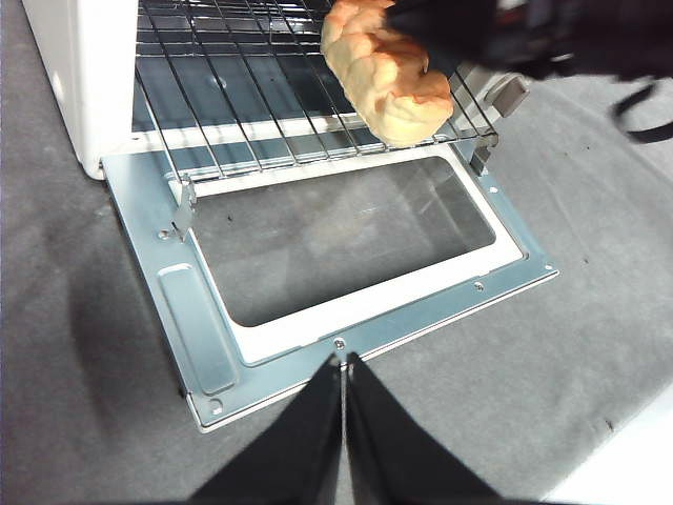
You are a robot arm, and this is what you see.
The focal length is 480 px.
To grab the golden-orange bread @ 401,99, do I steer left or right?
right
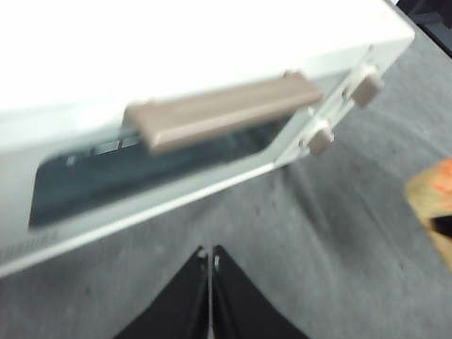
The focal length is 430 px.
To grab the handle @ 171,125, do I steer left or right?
left
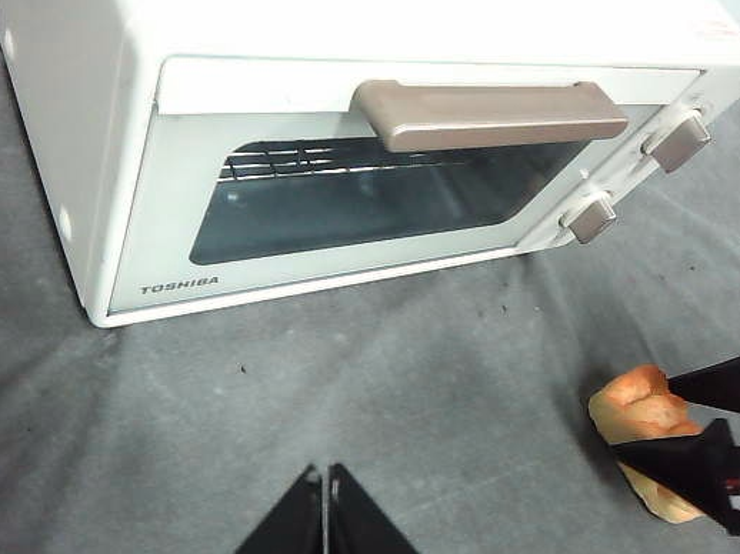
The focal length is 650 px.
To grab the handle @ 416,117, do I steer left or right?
right
